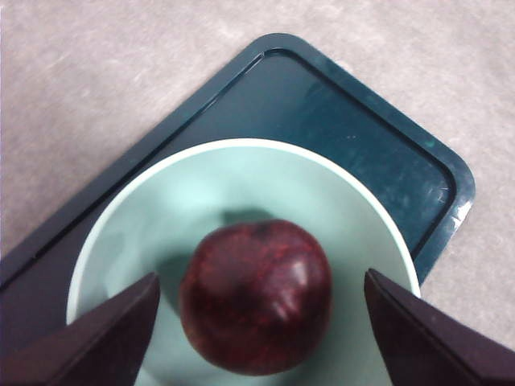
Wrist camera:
Laterally, the bowl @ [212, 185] lies away from the gripper tips by 1.0 inches left.
In the pointing direction, the distance still to close between the jaws and the bowl is 2.1 inches.
The apple lies roughly 0.3 inches from the fingertips.
The side-to-side move that centers the gripper on the dark green tray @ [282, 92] is 0.4 inches right.
